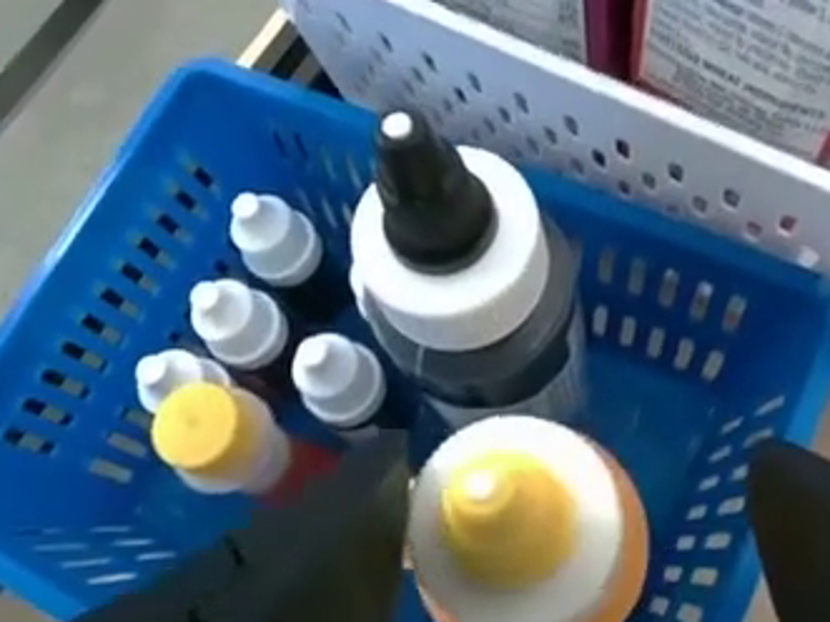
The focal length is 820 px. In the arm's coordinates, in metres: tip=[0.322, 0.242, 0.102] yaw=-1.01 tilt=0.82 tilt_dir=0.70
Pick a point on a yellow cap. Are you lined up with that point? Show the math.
Yellow cap: at (507, 505)
Where the gripper would land if lowered vertically: (581, 468)
Offset right in the image ≈ -0.008 m
Offset up in the image ≈ -0.008 m
Image right, in the arm's axes = (cos(yaw), sin(yaw)) = (cos(-1.01), sin(-1.01)) = (0.532, -0.847)
Image up, in the arm's axes = (-sin(yaw), cos(yaw)) = (0.847, 0.532)
Move = offset right · image right + offset up · image up = -0.008 · (0.532, -0.847) + (-0.008) · (0.847, 0.532) = (-0.011, 0.003) m
New position = tip + move = (0.322, 0.242) + (-0.011, 0.003) = (0.311, 0.245) m
Distance to move = √((-0.011)² + 0.003²) = 0.011 m
Lined up (within 0.02 m)? 0.011 < 0.02, so yes
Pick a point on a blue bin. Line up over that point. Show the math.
Blue bin: at (38, 492)
Where the gripper would land if lowered vertically: (581, 468)
Offset right in the image ≈ -0.121 m
Offset up in the image ≈ 0.014 m, ignoring height (the point only appears below the landing spot because of the viewpoint)
Image right, in the arm's axes = (cos(yaw), sin(yaw)) = (cos(-1.01), sin(-1.01)) = (0.532, -0.847)
Image up, in the arm's axes = (-sin(yaw), cos(yaw)) = (0.847, 0.532)
Move = offset right · image right + offset up · image up = -0.121 · (0.532, -0.847) + 0.014 · (0.847, 0.532) = (-0.053, 0.110) m
New position = tip + move = (0.322, 0.242) + (-0.053, 0.110) = (0.269, 0.352) m
Distance to move = √((-0.053)² + 0.110²) = 0.122 m
Lined up already (within 0.02 m)? 0.122 ≥ 0.02, so no
